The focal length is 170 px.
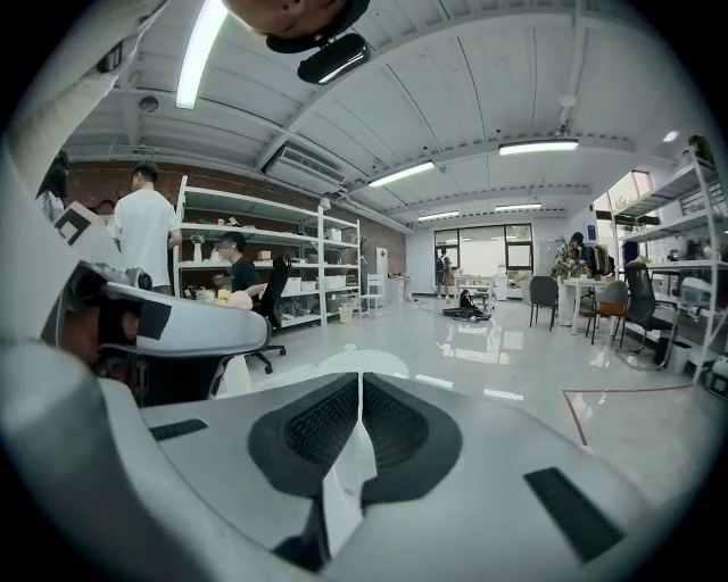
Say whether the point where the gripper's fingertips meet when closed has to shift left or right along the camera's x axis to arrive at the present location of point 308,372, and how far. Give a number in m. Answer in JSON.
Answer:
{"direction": "left", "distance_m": 0.231}

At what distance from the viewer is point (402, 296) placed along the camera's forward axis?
5.341 m

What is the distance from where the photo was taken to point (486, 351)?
1.670 m

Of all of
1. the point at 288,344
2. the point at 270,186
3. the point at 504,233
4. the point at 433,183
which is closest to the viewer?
the point at 288,344

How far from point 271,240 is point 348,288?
161.7 cm

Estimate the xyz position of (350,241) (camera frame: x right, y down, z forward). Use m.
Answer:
(-0.301, -1.150, 4.048)

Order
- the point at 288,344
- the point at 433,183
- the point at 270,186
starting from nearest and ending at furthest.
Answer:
the point at 288,344 < the point at 270,186 < the point at 433,183

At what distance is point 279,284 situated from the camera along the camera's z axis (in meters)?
1.668

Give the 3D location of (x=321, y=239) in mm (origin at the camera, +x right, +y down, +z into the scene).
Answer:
(-707, -842, 2789)

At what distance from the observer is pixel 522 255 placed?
4.426m

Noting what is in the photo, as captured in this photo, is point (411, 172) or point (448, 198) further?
point (448, 198)

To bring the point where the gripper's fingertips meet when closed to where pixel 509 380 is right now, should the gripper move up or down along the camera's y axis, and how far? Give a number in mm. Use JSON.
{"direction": "down", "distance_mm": 720}

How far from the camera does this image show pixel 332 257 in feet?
12.459

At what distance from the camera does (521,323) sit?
2.399 m

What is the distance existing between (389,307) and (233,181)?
4166 mm

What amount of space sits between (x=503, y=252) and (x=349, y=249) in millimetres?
4999

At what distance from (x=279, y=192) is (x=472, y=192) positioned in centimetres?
450.2

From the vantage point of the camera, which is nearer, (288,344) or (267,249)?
(288,344)

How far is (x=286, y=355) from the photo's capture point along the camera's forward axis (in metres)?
1.791

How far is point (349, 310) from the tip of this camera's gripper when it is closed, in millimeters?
2974

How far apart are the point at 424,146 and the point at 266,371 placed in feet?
12.201

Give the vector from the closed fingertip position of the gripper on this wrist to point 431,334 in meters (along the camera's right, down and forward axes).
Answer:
(1.000, 0.611, 2.263)

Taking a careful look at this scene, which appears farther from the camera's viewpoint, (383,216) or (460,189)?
(383,216)

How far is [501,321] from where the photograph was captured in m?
2.647

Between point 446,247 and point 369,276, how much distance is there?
3591 mm

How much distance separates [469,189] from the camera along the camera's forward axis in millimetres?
3497

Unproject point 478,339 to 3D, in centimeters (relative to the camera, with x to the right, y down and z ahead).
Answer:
(155.6, 67.9, 203.6)
